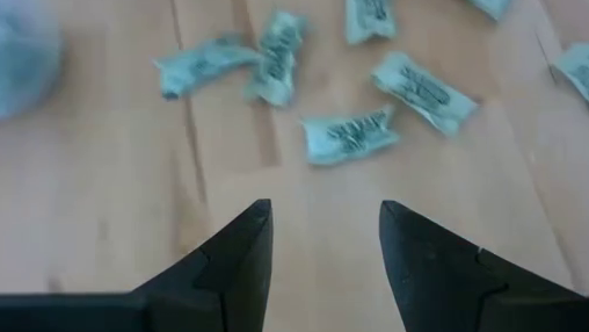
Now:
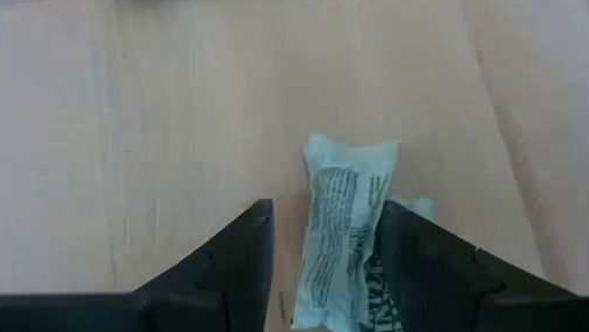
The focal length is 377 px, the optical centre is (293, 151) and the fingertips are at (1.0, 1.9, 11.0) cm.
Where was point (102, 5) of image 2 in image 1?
[303, 170]
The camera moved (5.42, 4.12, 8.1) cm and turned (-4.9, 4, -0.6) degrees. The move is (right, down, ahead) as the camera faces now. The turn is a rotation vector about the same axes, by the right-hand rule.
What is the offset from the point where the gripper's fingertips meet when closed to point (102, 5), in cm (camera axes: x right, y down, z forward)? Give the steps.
In image 1: (303, 170)
Lens distortion: small
Corrected for the turn = (303, 170) rotated by (4.9, -4, 0.6) degrees = (277, 138)
Disparity in x = 277 − 102 = 175 px
Pixels from centre = 277 − 293 = -16 px
Depth = (focal length × move right − pixels from centre × move ahead) ÷ disparity = (377 × 5.42 − (-16) × 8.1) ÷ 175 = (2043.34 − (-129.6)) ÷ 175 = 2172.94 ÷ 175 = 12.4 cm
Right of the camera = (x − centre x) × depth ÷ focal length = (102 − 293) × 12.4 ÷ 377 = -6.3 cm
Down from the camera = (y − centre y) × depth ÷ focal length = (5 − 151) × 12.4 ÷ 377 = -4.8 cm
Offset = (right, down, depth) − fingertips = (-6.3, -4.8, 12.4) − (1.0, 1.9, 11.0) = (-7.3, -6.7, 1.4) cm
Between the fingers? no
